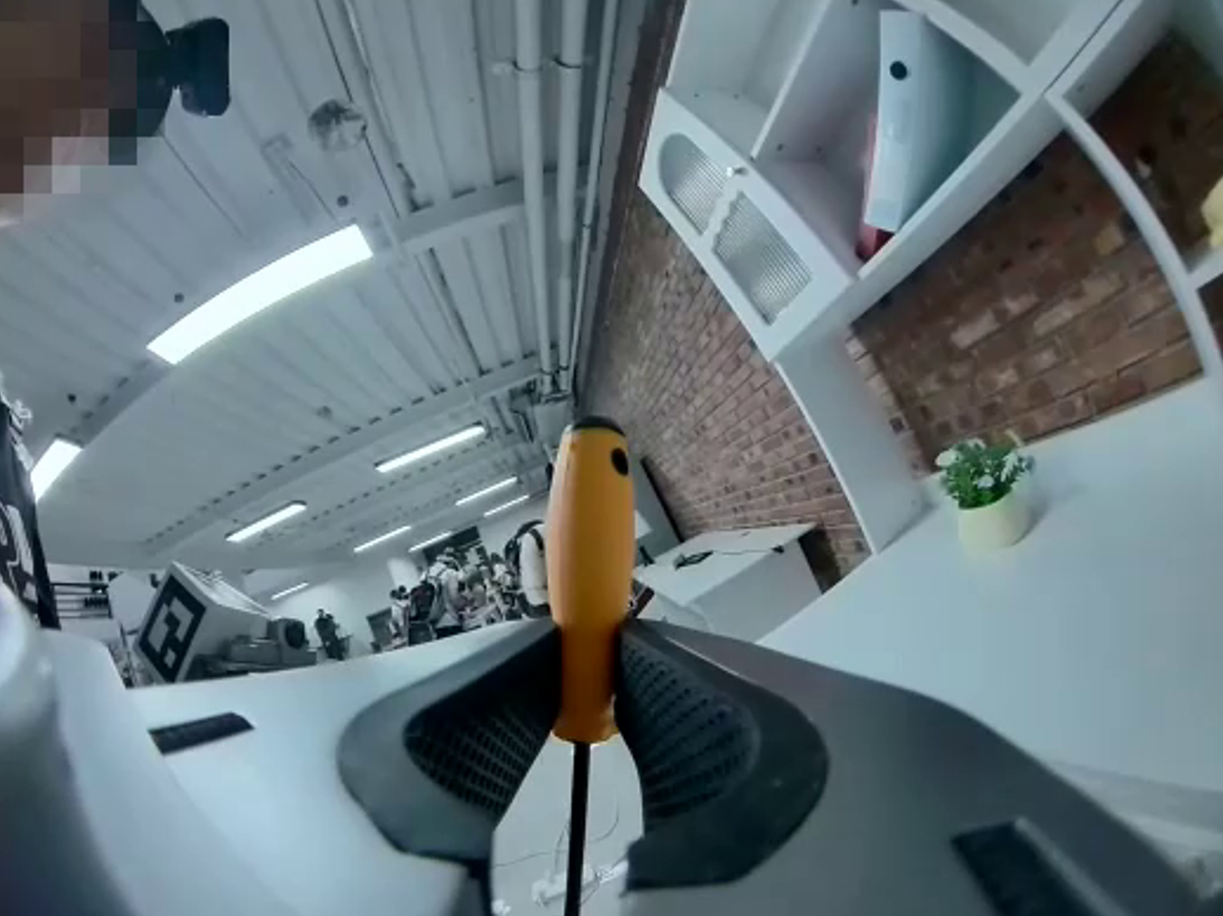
Query: How wide is the orange handle, for grasping purposes?
Result: 2.4 centimetres
